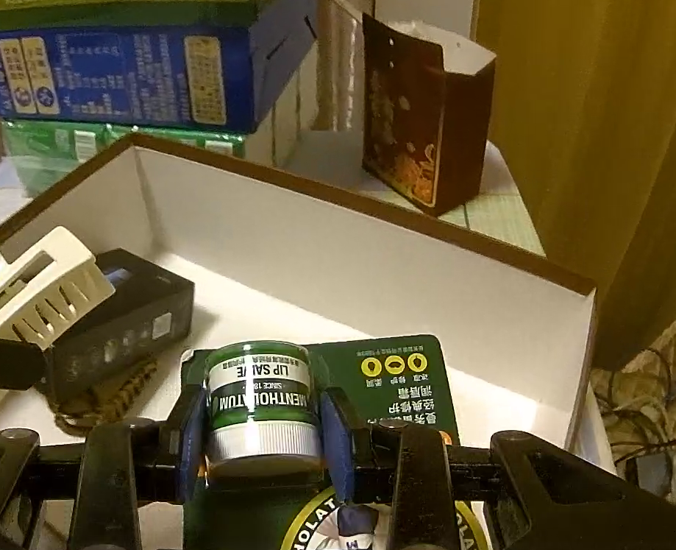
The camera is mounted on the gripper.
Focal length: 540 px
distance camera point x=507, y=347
Around 0.337 m
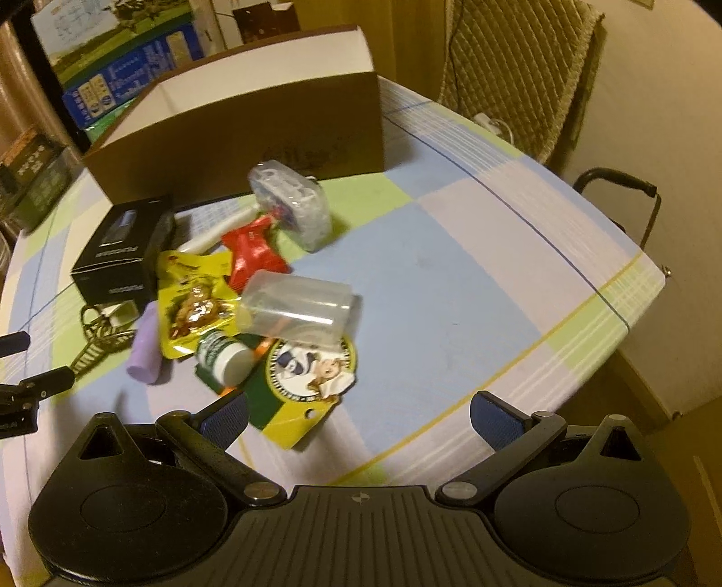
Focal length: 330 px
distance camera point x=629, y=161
Around 0.527 m
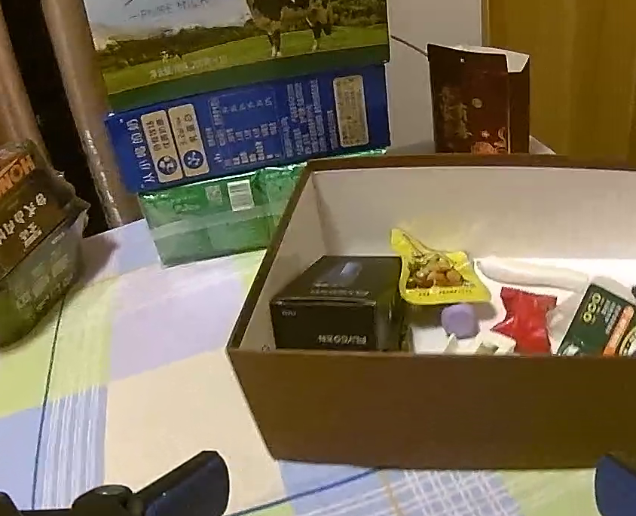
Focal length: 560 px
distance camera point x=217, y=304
Around 0.554 m
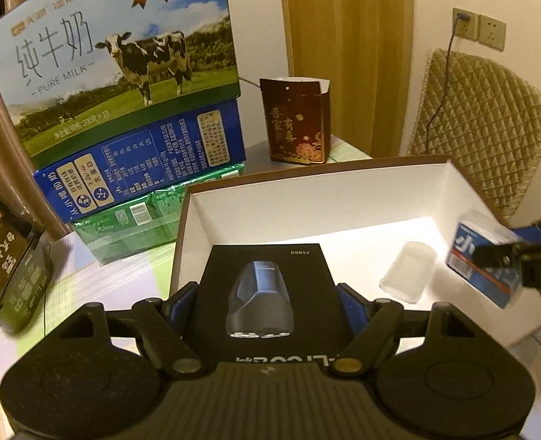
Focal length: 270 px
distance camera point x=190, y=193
Around 0.300 m
